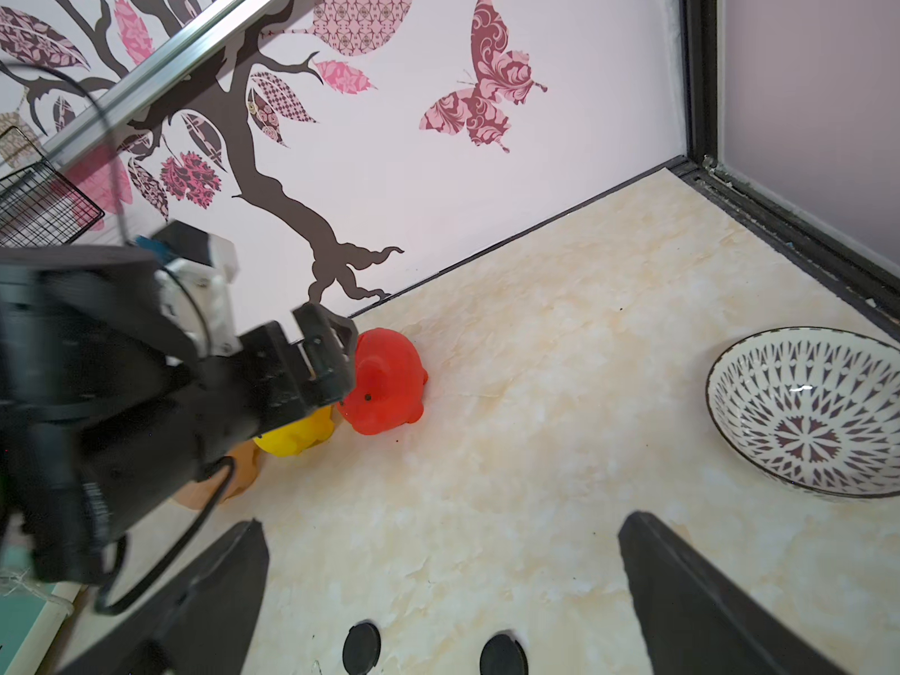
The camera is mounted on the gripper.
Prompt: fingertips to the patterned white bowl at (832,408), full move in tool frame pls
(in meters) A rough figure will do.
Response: 0.28 metres right; 0.08 metres down; 0.16 metres forward

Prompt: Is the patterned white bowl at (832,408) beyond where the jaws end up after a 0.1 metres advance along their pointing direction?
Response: Yes

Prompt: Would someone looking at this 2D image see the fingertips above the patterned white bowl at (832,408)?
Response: No

